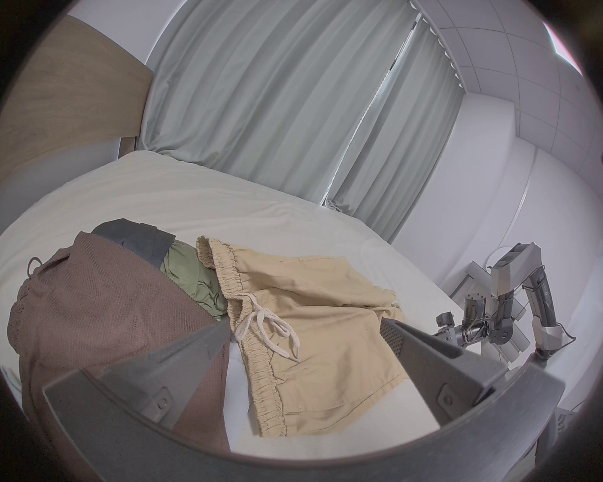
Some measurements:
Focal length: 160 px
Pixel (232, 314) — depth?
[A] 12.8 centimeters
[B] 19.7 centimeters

B

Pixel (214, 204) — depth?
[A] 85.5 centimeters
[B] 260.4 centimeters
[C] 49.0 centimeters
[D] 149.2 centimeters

C

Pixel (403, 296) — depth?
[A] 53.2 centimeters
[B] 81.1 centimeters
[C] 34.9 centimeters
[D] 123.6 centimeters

A

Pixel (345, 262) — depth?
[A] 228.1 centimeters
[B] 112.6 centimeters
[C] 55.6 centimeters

C

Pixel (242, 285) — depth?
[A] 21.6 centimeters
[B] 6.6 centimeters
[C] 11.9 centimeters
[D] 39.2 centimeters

A

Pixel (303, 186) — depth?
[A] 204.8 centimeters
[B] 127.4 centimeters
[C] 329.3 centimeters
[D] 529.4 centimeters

B

